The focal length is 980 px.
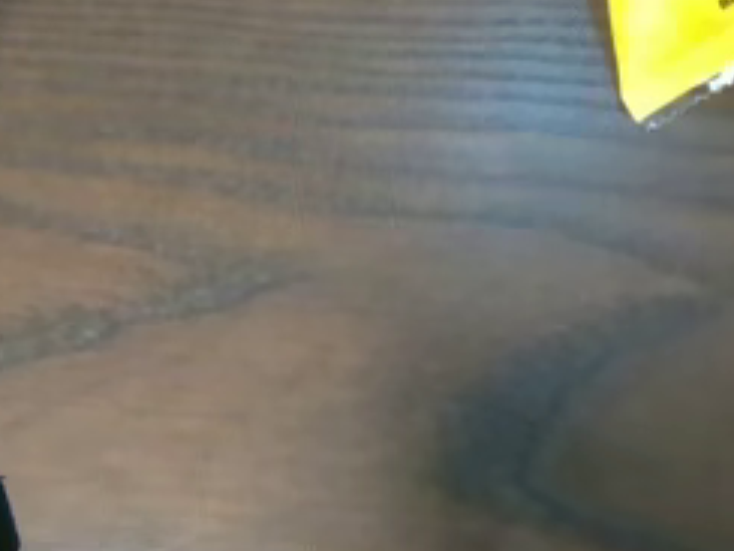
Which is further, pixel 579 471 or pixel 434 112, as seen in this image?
pixel 434 112

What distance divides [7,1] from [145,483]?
0.381ft

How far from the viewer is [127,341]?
193 millimetres

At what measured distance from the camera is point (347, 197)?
0.646 feet

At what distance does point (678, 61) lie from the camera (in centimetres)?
18.8

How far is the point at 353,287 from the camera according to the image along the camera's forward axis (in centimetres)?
19.0

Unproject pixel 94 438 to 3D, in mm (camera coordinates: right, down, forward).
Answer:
(-49, 29, 187)

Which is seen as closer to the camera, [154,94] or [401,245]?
[401,245]

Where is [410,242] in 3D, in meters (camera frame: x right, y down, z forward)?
(0.009, -0.007, 0.191)

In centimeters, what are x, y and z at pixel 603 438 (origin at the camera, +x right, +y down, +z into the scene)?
(4.2, 2.9, 17.3)

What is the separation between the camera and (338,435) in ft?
0.592

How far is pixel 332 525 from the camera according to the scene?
0.574 ft

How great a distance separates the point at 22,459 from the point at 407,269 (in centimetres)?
7.8

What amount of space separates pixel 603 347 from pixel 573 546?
1.39 inches

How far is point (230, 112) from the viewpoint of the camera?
0.208m

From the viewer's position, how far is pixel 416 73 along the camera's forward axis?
8.06 inches

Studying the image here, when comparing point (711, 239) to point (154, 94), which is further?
point (154, 94)

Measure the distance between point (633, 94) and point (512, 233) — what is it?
38mm

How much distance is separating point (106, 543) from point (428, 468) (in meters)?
0.057

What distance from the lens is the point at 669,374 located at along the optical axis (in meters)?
0.175
